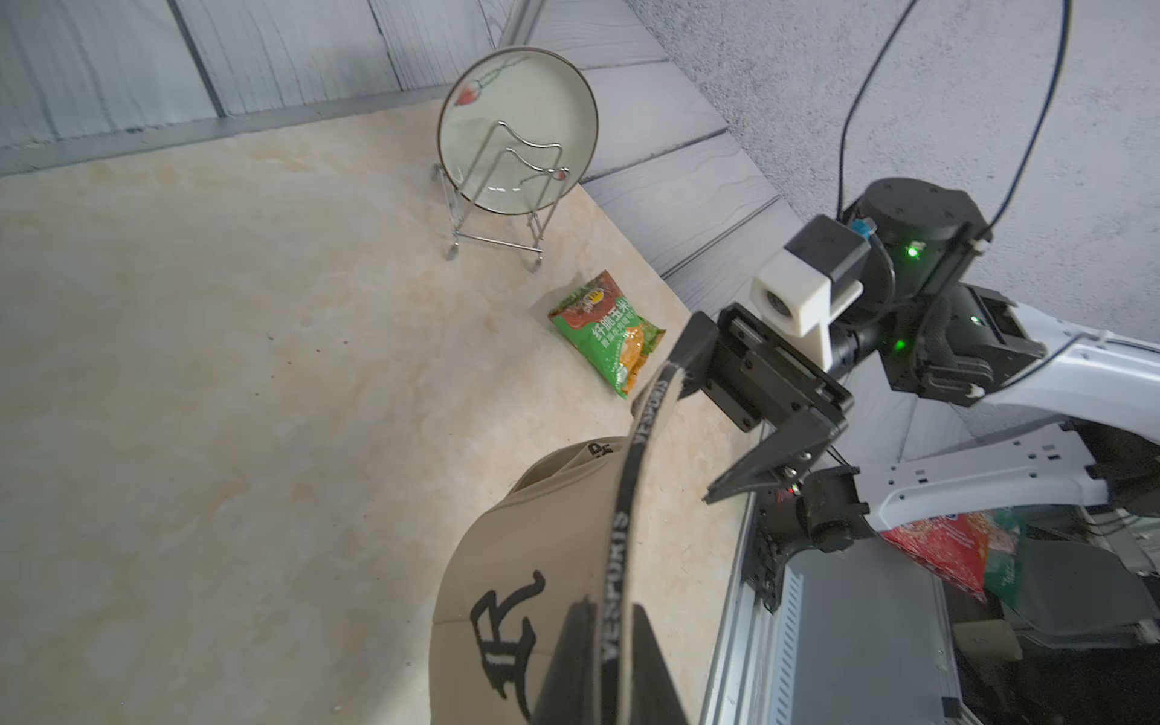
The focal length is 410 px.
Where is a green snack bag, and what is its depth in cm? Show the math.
Pixel: (598, 321)
Endpoints: (575, 290), (643, 364)
Size in the image = √((643 − 575)² + (364 − 290)²) = 100 px
Physical size ≈ 12.8 cm
Distance = focal length × physical size ÷ size in the image = 410 × 12.8 ÷ 100 = 52.5 cm
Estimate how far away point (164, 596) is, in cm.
24.0
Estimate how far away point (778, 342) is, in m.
0.257
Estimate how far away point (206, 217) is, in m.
0.336
